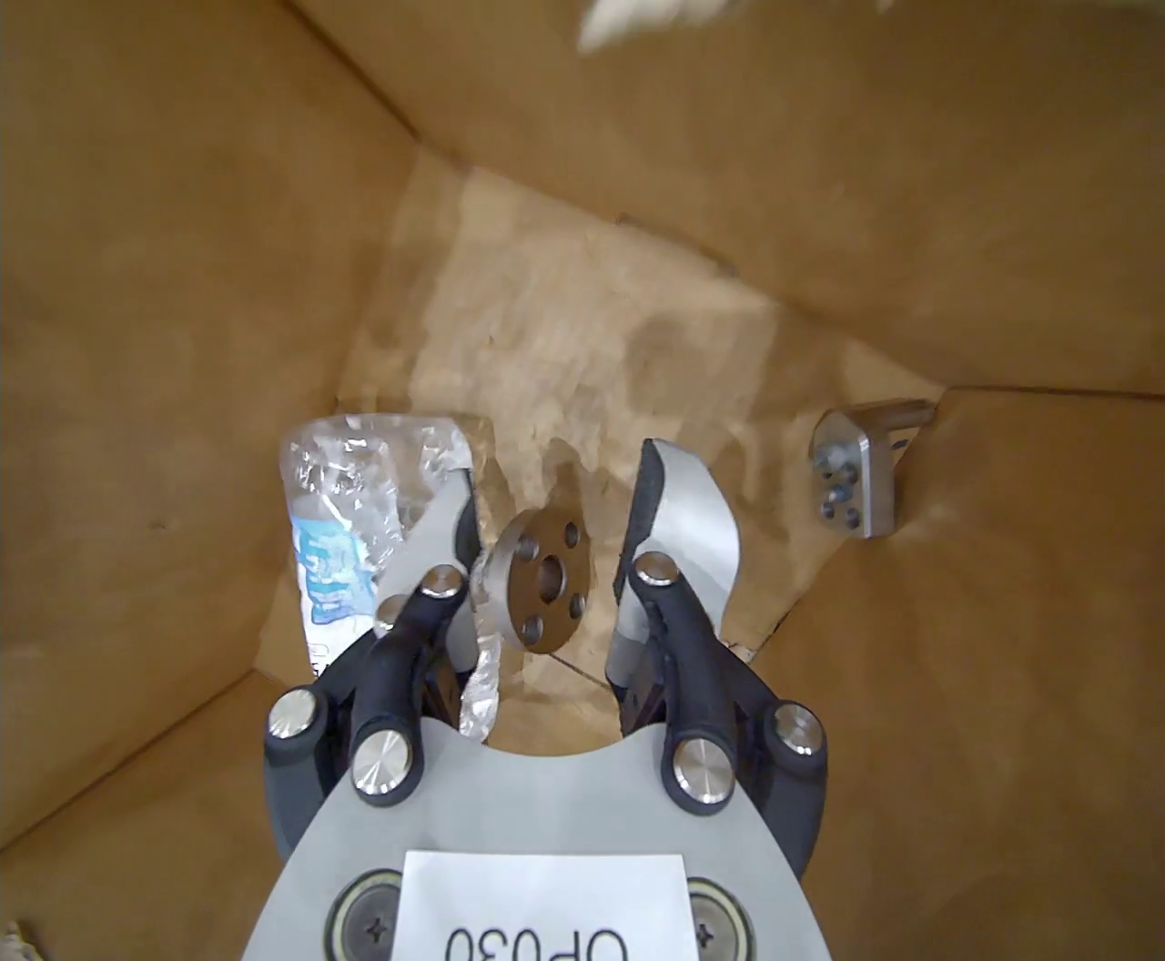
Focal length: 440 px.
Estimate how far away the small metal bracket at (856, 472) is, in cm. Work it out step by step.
Physical size: about 4.6 cm
Edge pixels: (836, 529), (881, 403)
Size in the image = sqrt((881 - 836)^2 + (529 - 403)^2) = 134 px
Distance from the camera = focal length * physical size / size in the image = 440 * 4.6 / 134 = 15.1 cm
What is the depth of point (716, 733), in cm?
6.1
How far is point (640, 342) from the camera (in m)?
0.17
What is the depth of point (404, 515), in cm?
15.3
